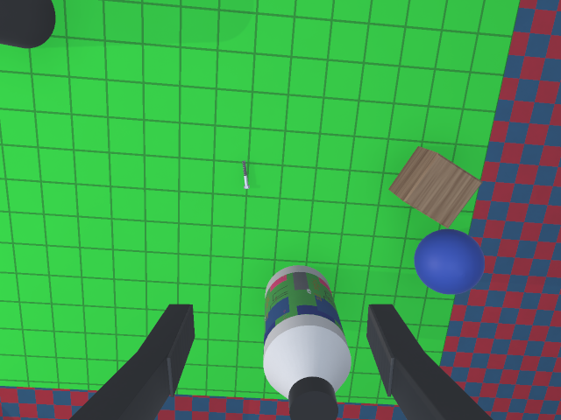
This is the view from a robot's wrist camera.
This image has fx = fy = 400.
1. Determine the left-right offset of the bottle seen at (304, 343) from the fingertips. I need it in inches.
From here, 0.6 inches right.
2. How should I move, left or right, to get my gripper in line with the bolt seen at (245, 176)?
The bolt seen at (245, 176)? left.
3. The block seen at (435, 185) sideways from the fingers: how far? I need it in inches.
About 4.8 inches right, I think.
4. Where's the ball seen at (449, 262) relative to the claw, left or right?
That's right.
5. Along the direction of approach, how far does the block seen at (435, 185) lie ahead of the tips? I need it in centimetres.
I'd say 17.9 centimetres.
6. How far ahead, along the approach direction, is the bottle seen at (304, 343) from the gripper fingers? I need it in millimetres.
Still 108 millimetres.
